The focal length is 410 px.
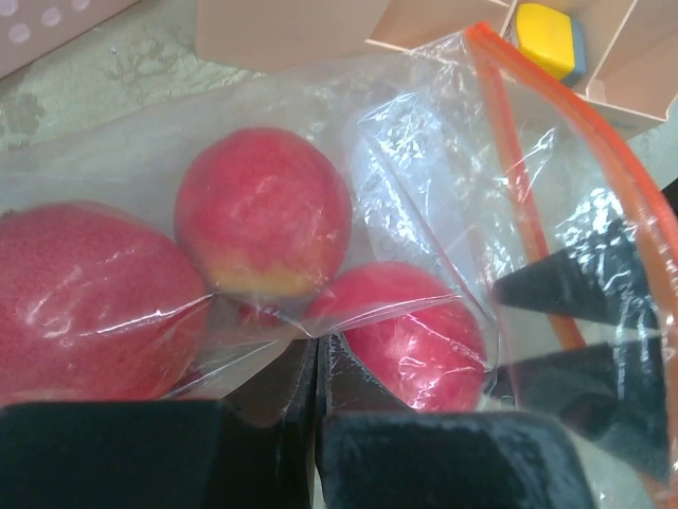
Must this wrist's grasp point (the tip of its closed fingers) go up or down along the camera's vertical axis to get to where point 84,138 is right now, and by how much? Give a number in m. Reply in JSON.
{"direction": "up", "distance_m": 0.080}

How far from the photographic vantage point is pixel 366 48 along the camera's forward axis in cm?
21.4

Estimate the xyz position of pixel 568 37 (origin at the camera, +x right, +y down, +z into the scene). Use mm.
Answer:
(145, -143, 264)

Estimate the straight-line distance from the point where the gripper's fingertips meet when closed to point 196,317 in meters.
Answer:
0.046

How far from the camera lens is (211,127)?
0.207 metres

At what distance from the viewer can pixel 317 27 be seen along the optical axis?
0.199 meters

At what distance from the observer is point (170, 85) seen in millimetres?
209

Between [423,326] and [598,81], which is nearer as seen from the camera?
[423,326]

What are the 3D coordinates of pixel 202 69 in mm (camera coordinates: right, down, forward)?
(-75, -100, 218)

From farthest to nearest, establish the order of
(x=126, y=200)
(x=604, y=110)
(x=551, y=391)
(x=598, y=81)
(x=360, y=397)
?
(x=598, y=81), (x=604, y=110), (x=126, y=200), (x=551, y=391), (x=360, y=397)

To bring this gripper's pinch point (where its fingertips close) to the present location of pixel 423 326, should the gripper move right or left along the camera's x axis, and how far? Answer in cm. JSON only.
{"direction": "right", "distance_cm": 3.7}

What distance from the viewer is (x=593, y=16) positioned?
0.867ft

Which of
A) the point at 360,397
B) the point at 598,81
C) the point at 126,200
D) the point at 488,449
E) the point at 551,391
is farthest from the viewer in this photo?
the point at 598,81

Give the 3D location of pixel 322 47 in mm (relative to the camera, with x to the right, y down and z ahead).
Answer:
(-11, -109, 213)

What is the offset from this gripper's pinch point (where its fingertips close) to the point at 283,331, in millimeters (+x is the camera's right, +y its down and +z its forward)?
(-15, 3, 6)

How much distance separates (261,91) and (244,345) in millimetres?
140

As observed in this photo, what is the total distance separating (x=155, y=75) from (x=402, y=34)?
5.61 inches

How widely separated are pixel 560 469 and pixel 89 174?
20.9cm

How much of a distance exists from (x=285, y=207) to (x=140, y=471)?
13.1 centimetres

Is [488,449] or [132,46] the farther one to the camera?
[132,46]

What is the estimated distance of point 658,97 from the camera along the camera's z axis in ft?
1.001

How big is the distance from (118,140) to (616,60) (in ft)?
1.178

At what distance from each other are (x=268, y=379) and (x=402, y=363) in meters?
0.067

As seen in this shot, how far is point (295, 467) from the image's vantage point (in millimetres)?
60

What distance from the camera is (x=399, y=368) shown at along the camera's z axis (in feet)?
0.473

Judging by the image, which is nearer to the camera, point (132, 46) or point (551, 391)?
point (551, 391)

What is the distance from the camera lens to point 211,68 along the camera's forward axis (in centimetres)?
22.0
